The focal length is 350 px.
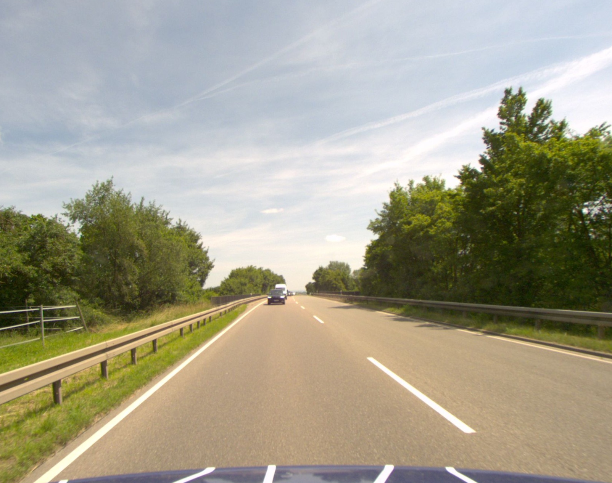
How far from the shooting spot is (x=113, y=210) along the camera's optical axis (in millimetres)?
18693

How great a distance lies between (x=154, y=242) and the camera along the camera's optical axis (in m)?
20.6

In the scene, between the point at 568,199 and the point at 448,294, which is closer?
the point at 568,199

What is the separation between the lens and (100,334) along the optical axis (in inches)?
606

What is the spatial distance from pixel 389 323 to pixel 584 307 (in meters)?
6.76

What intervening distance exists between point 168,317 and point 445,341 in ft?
45.4

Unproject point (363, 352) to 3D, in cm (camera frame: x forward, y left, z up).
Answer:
(873, -142, -283)

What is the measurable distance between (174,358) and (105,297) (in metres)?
15.9

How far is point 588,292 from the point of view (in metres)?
12.4

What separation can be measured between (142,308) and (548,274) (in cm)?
2265

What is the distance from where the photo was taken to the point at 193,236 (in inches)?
1286

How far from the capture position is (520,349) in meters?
8.62

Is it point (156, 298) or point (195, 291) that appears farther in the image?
point (195, 291)

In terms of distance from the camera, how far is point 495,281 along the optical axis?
1781cm

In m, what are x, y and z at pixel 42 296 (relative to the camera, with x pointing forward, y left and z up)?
(15.32, 12.70, -2.55)

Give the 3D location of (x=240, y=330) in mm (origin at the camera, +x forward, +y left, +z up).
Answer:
(13901, 2805, -3695)

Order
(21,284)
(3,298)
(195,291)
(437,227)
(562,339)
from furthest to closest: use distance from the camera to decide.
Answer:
(195,291), (437,227), (21,284), (3,298), (562,339)

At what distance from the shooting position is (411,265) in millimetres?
28209

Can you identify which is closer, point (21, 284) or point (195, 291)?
point (21, 284)

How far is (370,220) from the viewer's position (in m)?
28.3

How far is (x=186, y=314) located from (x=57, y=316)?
20.2 feet

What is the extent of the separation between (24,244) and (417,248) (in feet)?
75.8

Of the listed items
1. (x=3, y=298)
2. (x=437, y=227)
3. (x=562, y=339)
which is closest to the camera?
(x=562, y=339)
